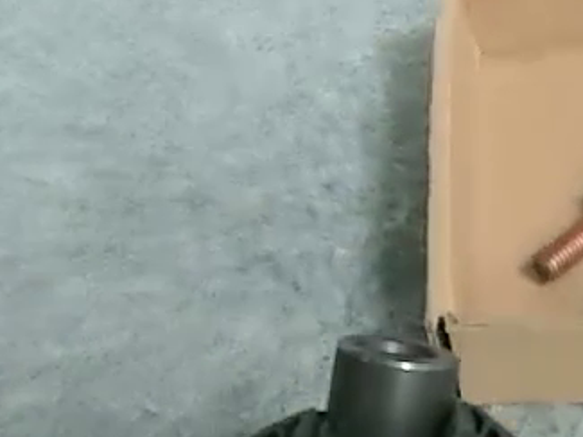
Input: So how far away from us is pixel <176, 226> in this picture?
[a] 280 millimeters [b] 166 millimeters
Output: [a]
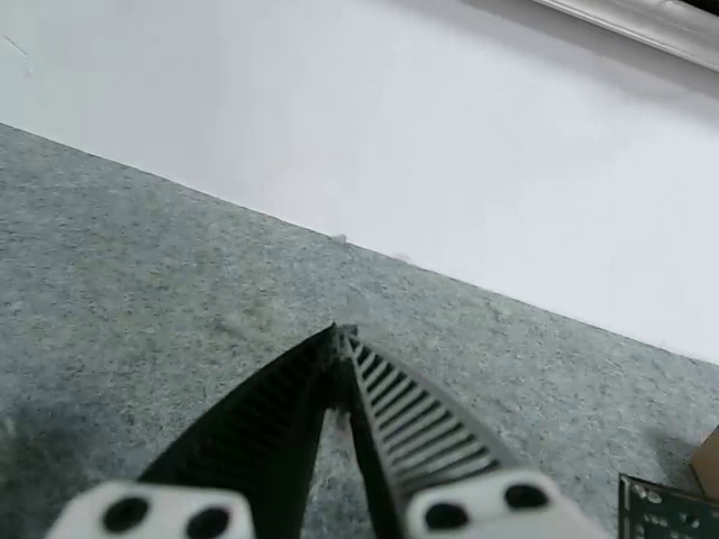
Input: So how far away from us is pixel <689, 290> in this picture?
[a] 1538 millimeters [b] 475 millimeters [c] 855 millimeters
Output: [b]
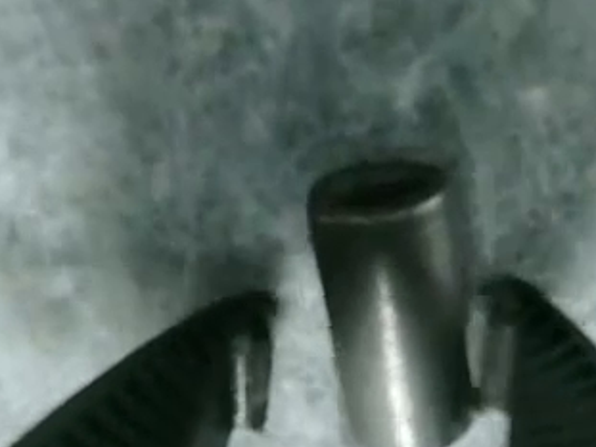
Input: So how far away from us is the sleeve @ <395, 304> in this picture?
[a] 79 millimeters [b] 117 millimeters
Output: [b]
